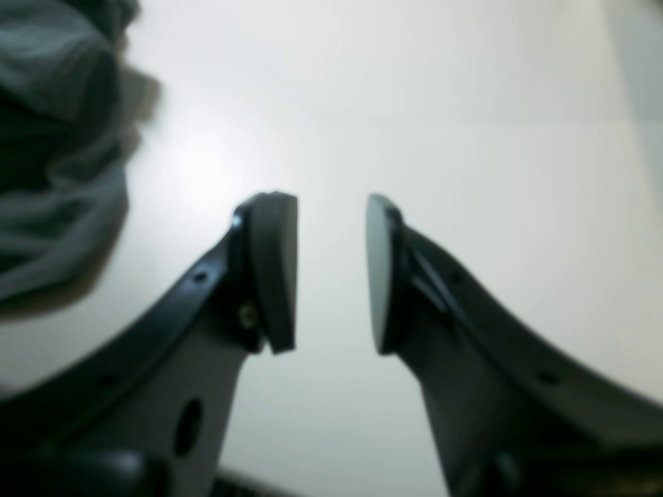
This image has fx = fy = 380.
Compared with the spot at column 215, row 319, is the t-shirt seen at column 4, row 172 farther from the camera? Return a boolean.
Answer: True
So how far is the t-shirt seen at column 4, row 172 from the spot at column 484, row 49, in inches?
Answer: 17.3 inches.
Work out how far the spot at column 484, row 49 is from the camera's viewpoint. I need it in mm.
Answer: 405 millimeters.
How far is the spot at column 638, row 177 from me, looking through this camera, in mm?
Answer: 332 millimeters.
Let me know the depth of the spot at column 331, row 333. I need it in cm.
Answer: 23.8 centimeters.
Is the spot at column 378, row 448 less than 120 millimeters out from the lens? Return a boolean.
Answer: False
